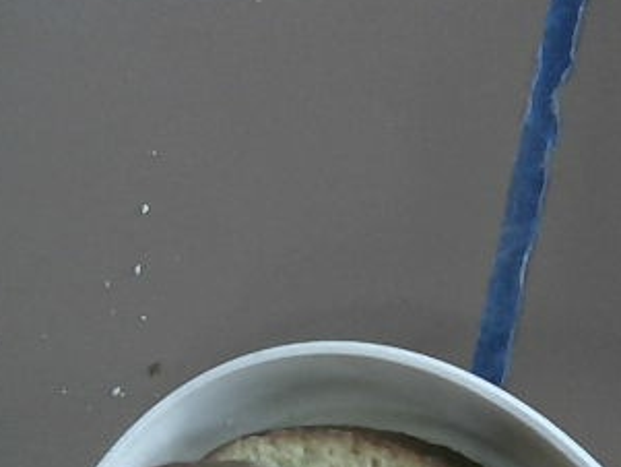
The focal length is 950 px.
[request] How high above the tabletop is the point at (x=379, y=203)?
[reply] It's 0.000 meters up.
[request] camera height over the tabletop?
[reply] The camera is at 0.209 meters.
